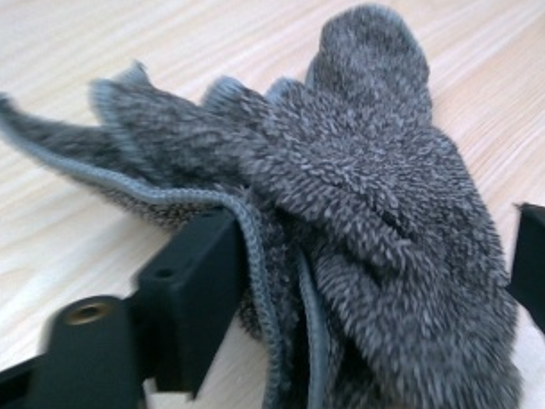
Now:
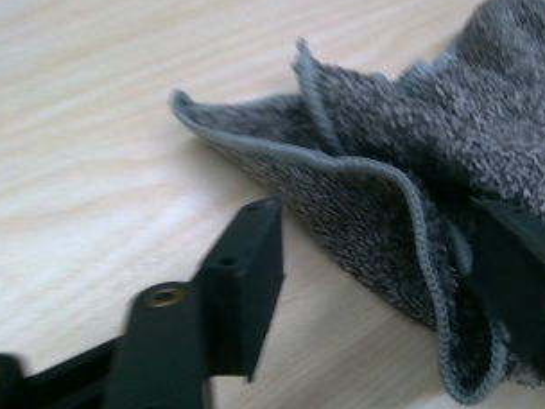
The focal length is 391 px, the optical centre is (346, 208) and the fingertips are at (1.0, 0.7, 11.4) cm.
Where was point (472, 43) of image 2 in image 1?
[320, 67]
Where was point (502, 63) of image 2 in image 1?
[344, 86]
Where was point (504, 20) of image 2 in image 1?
[341, 42]
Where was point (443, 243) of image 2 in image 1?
[287, 272]
